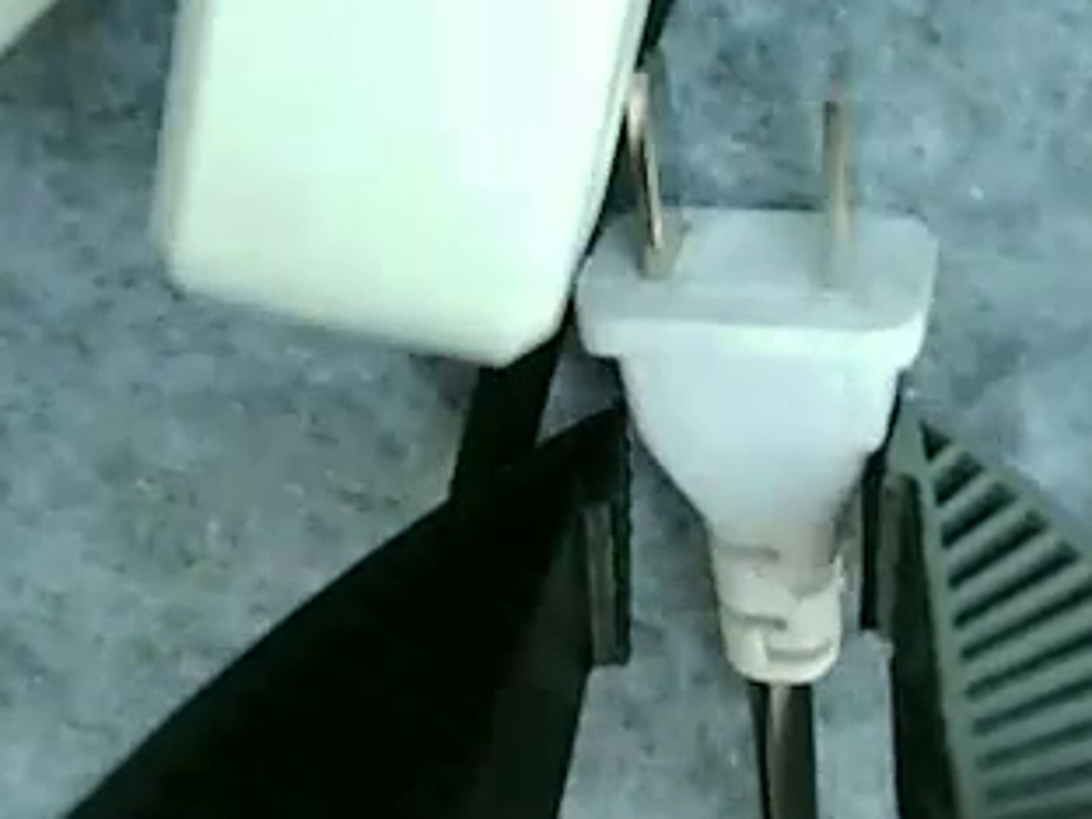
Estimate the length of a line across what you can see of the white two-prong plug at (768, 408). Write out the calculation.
True size ≈ 2.2 cm
Opposite edges: (655, 461), (922, 338)
Size in pixels = √((922 − 655)² + (461 − 338)²) = 294 px
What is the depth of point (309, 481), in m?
0.132
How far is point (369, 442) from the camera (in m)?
0.129
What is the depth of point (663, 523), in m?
0.131
